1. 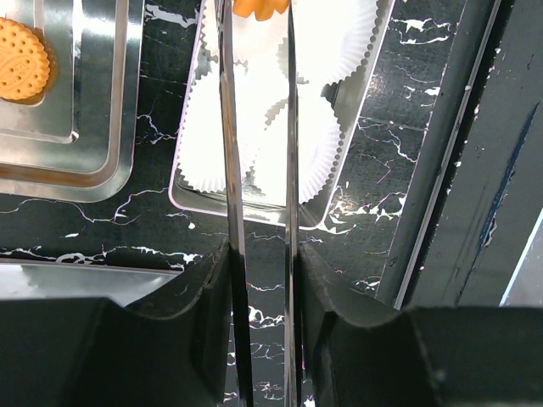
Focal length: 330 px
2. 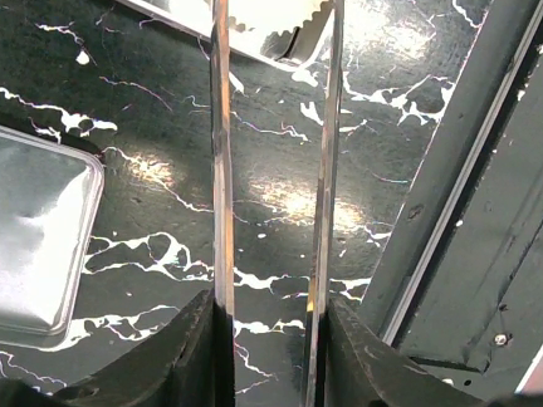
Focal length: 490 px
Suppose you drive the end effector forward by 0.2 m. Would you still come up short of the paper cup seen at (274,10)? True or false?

False

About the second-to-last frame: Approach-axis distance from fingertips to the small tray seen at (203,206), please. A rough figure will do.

About 0.07 m

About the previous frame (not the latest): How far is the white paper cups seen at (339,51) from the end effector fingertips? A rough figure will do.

About 0.17 m

